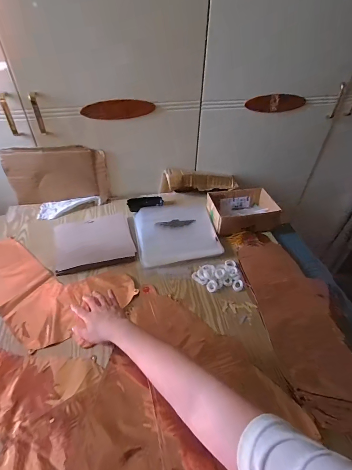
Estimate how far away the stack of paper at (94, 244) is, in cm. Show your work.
Endpoints: (54, 251), (130, 232)
True size ≈ 21.3 cm
Size in pixels = √((130 - 54)² + (251 - 232)²) = 78 px
Focal length ≈ 270 px
Distance from the camera = focal length · true size / size in pixels = 270 · 21.3 / 78 = 73.7 cm
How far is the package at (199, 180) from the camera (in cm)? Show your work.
Endpoints: (160, 182), (236, 181)
True size ≈ 25.9 cm
Size in pixels = √((236 - 160)² + (182 - 181)²) = 76 px
Distance from the camera = focal length · true size / size in pixels = 270 · 25.9 / 76 = 92.0 cm
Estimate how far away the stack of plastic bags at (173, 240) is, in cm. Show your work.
Endpoints: (137, 242), (214, 228)
True size ≈ 23.1 cm
Size in pixels = √((214 - 137)² + (242 - 228)²) = 78 px
Distance from the camera = focal length · true size / size in pixels = 270 · 23.1 / 78 = 80.0 cm
